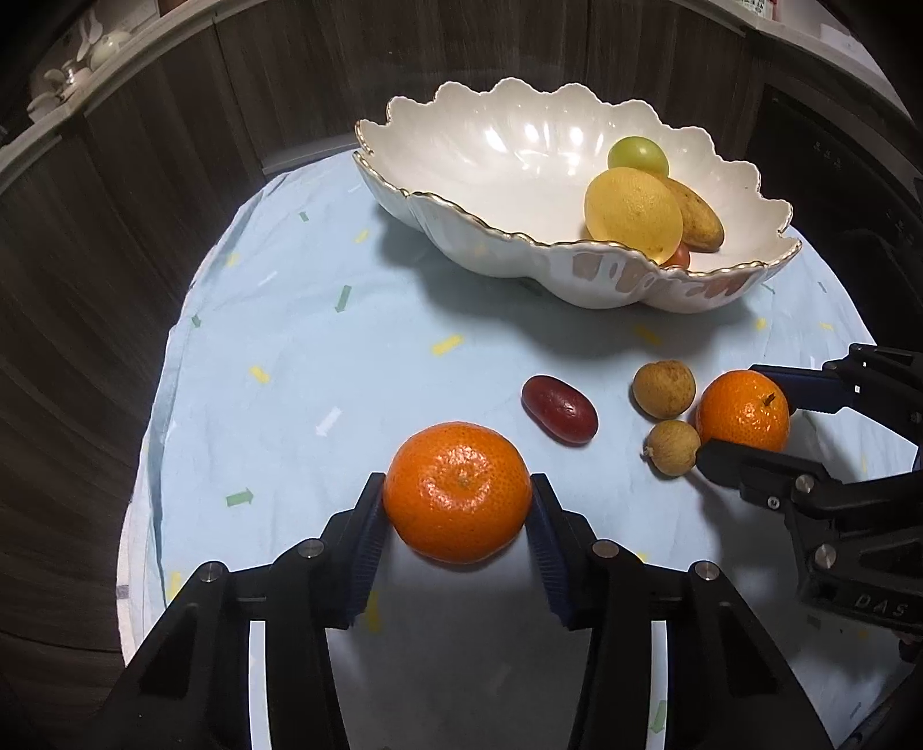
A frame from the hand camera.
Would pulling the brown fruit seen at 671,446 to the right bring it closer to the centre of the photo?
No.
Using a heat-style depth colormap where near is light and far is dark, would the yellow fruit seen at 629,206 or the mandarin seen at 456,495 be the lighter patch? Answer the mandarin seen at 456,495 or the yellow fruit seen at 629,206.
The mandarin.
A box must be placed so both the mandarin seen at 456,495 and the yellow fruit seen at 629,206 are to its right in the image. Which one should it sit just beside, the yellow fruit seen at 629,206 or the mandarin seen at 456,495?
The mandarin.
Which direction, right or left in the image, do you nudge the mandarin seen at 456,495 to move it farther from the brown fruit seen at 671,446?
Left.
Should a claim that the brown fruit seen at 671,446 takes up more space than the mandarin seen at 456,495 be corrected?
Yes.
